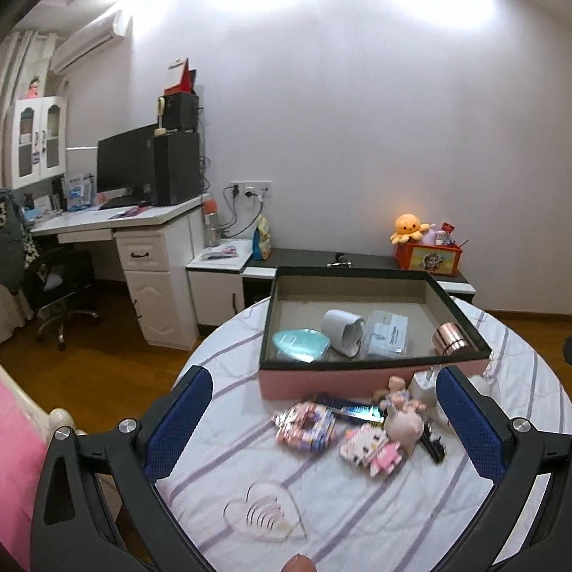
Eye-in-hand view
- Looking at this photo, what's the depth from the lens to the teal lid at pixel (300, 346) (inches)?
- It's 12.4 inches away.
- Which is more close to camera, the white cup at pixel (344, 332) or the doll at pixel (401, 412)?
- The closer one is the doll.
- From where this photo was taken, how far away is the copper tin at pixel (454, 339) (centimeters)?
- Roughly 32.9 centimeters.
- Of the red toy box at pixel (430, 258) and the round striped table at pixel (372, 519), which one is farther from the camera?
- It's the red toy box.
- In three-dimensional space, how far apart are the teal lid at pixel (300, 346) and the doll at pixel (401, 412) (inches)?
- The distance is about 5.5 inches.
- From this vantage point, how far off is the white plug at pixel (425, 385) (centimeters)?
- Depth: 25.9 centimeters.
